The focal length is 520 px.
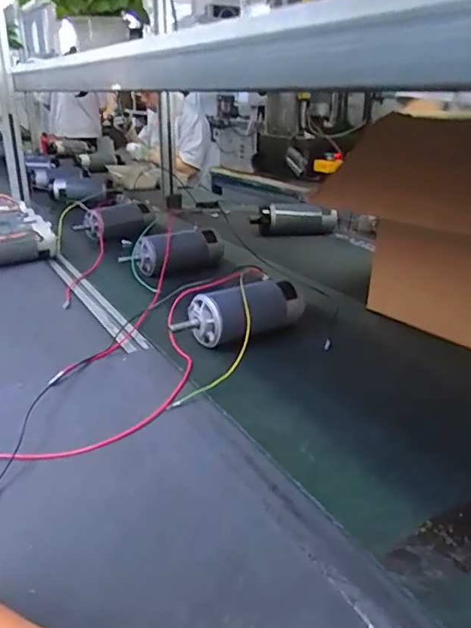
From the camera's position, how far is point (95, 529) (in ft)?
1.565

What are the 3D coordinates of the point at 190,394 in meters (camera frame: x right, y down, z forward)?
(-0.057, 0.103, 0.670)

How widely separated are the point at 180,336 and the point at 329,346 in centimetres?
23.7

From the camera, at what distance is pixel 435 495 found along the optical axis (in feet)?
1.688

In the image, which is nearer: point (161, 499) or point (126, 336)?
point (161, 499)

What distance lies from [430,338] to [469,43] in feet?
2.006

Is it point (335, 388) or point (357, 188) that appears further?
point (357, 188)

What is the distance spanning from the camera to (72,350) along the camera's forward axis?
2.565 feet

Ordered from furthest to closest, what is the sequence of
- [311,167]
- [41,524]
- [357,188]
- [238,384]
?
[311,167] → [357,188] → [238,384] → [41,524]

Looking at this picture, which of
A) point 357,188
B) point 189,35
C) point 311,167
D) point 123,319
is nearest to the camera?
point 189,35

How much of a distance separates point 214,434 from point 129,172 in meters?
1.964

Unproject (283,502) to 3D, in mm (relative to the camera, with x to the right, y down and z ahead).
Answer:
(45, 179, 496)

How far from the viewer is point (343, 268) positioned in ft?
4.260

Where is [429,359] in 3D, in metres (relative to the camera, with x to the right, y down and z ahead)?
(0.285, 0.068, 0.770)

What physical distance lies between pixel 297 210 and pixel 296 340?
27.53 inches

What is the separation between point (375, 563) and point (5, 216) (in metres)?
1.122

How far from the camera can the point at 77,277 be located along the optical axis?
1.124 m

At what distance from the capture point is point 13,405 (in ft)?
2.148

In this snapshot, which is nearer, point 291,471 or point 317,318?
point 291,471

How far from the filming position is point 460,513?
1.622 feet

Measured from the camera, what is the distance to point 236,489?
1.668 ft

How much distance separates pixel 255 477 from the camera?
1.732ft

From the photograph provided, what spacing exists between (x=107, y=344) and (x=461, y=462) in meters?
0.528
